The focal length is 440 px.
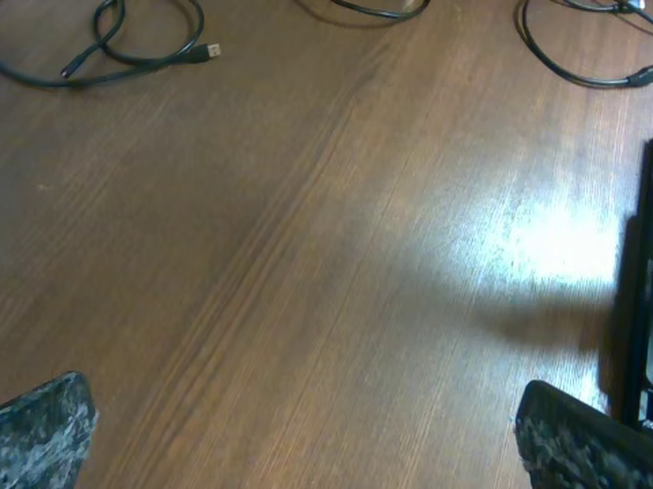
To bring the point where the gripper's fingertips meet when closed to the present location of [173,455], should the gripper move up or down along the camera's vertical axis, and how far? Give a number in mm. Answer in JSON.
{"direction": "down", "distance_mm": 124}

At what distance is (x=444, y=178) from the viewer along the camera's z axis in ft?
1.500

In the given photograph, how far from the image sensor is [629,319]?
0.420 meters

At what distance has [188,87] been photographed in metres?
0.463

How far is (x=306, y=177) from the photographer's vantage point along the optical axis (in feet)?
1.433

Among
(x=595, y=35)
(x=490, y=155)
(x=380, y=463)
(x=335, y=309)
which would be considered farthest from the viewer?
(x=595, y=35)

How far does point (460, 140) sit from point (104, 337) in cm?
39.7

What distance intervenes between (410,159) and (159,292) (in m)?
0.278

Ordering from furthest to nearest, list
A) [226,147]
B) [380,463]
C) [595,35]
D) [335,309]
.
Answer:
[595,35]
[226,147]
[335,309]
[380,463]

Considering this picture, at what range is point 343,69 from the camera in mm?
500

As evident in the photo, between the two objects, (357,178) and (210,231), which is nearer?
(210,231)

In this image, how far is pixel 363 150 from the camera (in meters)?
0.459

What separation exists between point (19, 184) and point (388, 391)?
0.379 metres

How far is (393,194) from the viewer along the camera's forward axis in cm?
44.1

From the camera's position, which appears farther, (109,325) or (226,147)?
(226,147)

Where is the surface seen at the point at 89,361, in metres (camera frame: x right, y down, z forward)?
(-0.189, 0.093, 0.343)

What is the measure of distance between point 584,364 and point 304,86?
389mm

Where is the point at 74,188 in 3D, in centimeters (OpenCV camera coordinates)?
(-23.4, -5.2, 40.1)

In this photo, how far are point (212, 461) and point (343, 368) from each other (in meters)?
0.122

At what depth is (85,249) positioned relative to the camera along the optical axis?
0.379m

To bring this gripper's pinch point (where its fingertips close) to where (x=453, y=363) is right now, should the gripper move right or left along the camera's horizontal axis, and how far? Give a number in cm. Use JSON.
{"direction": "right", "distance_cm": 11.2}

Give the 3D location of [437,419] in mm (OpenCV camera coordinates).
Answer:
(90, 142, 361)

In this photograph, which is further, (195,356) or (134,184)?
(134,184)

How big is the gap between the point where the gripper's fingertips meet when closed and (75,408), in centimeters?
4.7

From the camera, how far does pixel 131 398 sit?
13.22 inches

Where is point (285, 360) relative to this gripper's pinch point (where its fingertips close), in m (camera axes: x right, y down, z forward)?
(-0.031, 0.062, 0.268)

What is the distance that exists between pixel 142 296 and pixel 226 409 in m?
0.118
